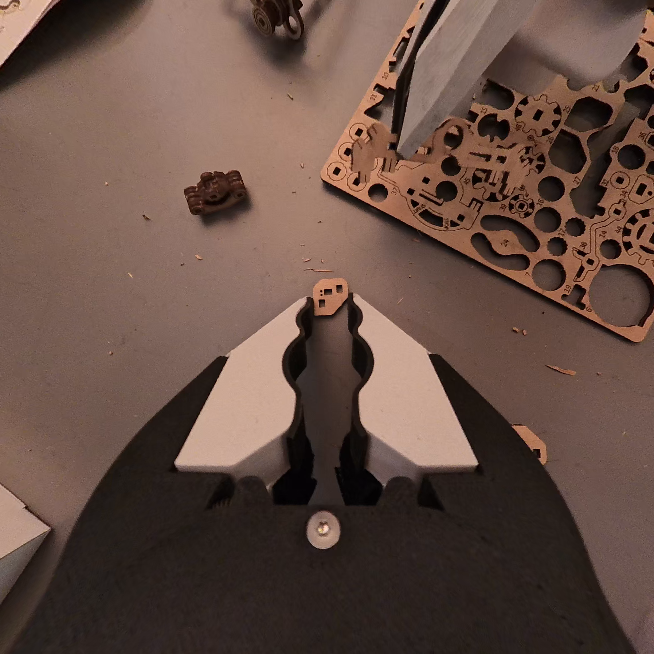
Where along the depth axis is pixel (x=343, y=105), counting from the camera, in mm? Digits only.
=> 164
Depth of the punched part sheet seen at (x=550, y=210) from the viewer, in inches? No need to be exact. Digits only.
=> 6
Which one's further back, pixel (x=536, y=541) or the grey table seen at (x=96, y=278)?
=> grey table seen at (x=96, y=278)
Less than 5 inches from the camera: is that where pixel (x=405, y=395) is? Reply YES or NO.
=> YES
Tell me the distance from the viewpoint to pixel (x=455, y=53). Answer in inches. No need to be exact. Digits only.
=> 3
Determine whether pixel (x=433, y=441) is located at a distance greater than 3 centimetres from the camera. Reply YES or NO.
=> YES
